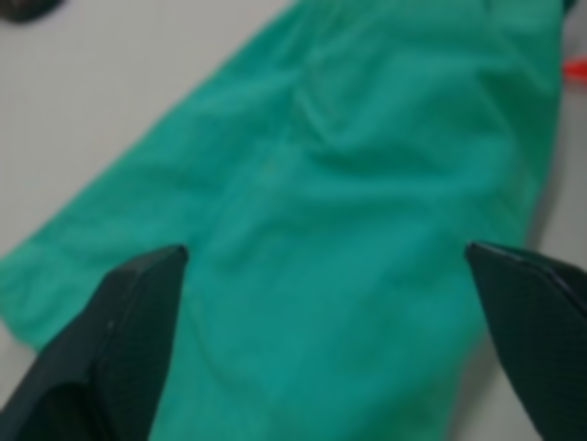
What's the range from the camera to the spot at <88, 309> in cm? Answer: Roughly 6.7 cm.
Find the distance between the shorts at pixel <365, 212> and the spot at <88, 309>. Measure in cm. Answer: roughly 13.9 cm
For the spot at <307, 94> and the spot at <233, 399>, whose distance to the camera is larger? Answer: Looks like the spot at <307, 94>.
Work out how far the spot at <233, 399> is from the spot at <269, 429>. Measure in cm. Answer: Estimated: 2.1 cm.
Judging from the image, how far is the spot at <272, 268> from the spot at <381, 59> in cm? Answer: 11.8 cm or so.
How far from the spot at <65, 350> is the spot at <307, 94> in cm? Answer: I get 19.5 cm.
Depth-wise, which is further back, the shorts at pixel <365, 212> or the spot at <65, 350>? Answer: the shorts at pixel <365, 212>
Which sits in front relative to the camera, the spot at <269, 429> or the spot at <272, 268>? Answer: Looks like the spot at <269, 429>.
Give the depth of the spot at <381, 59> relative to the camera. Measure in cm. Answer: I'd say 20.6 cm.
